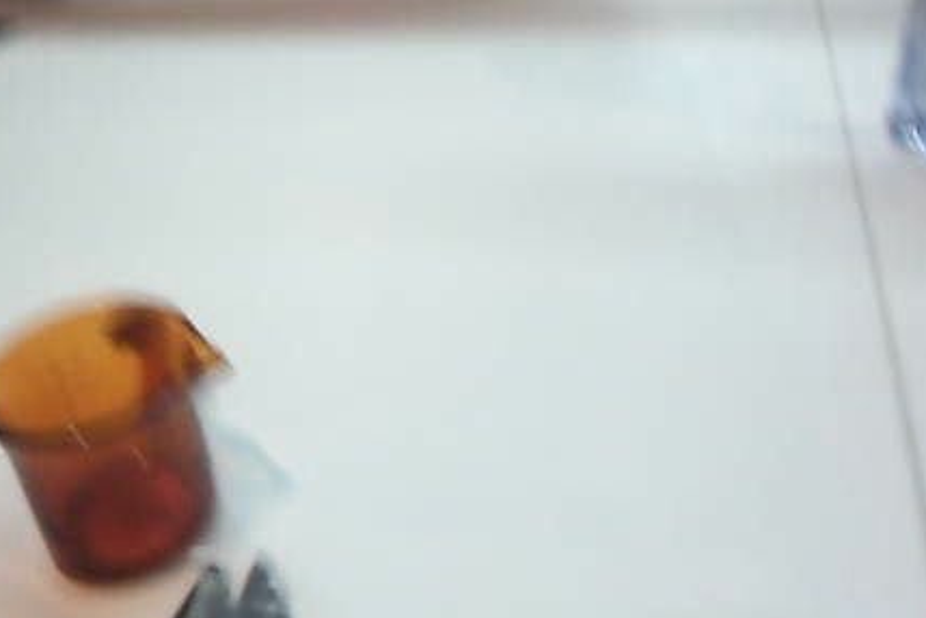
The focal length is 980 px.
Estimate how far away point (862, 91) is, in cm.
46.1
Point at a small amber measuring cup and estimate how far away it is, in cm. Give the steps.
Pixel: (87, 402)
Opposite edges: (59, 315), (186, 546)
Size in pixels = sqrt((186 - 59)^2 + (546 - 315)^2) = 264 px
Actual size: about 7.4 cm
Distance = focal length * actual size / size in pixels = 980 * 7.4 / 264 = 27.5 cm
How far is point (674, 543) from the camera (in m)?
0.260
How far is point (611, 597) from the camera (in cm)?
24.8
